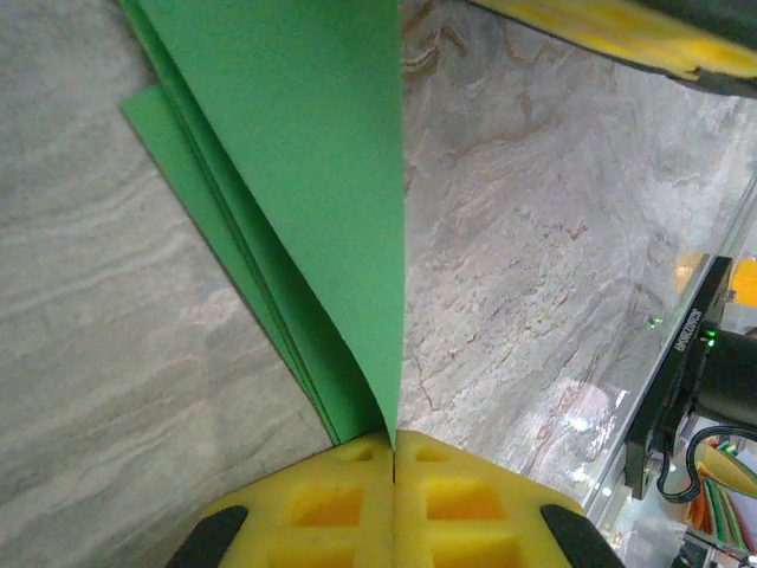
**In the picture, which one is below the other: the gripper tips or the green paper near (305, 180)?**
the gripper tips

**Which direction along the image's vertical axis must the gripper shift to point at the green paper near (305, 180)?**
up

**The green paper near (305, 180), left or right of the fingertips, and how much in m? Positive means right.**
-0.012

